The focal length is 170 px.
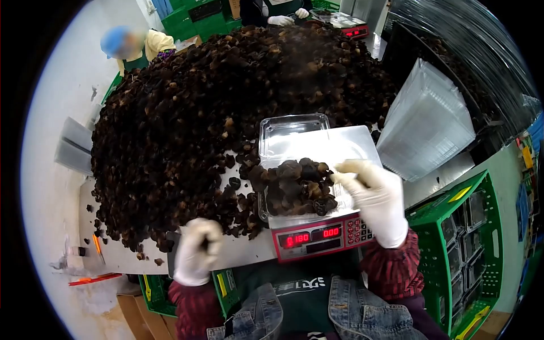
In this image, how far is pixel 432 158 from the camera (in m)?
0.33

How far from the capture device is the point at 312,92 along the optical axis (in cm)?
47.1

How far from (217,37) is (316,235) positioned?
2.408ft

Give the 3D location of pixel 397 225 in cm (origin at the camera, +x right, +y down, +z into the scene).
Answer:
(13.5, 5.7, 17.8)

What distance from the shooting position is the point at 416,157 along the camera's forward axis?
1.212 feet

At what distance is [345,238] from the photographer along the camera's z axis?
15.68 inches

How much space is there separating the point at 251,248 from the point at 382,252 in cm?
34.9

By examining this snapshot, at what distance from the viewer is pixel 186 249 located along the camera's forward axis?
0.24 meters

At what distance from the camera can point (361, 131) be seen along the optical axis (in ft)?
1.39

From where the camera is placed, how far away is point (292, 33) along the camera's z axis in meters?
0.42

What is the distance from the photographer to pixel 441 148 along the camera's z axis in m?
0.28

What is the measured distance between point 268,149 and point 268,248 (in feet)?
0.86

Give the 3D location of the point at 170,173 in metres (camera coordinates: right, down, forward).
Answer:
(-0.401, -0.019, 0.497)

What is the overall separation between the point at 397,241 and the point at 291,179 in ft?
0.71

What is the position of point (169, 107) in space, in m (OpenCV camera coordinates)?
(-0.368, -0.223, 0.419)

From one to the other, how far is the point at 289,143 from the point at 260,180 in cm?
14.5

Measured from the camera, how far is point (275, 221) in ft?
1.20
